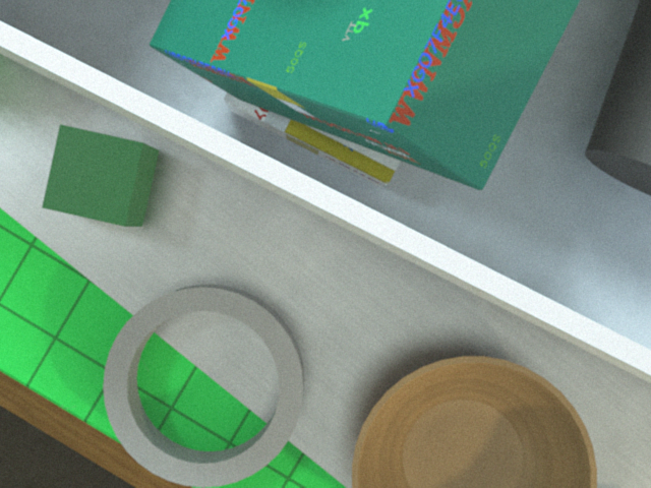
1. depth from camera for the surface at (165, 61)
0.460 meters.
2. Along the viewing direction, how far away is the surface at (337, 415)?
0.466 meters.
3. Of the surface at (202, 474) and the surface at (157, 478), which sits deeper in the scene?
The surface at (157, 478).
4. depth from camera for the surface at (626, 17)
0.459 meters.
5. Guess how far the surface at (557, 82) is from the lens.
0.460 meters.
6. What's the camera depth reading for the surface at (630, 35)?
0.413 meters.
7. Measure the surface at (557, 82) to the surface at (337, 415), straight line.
0.205 meters.
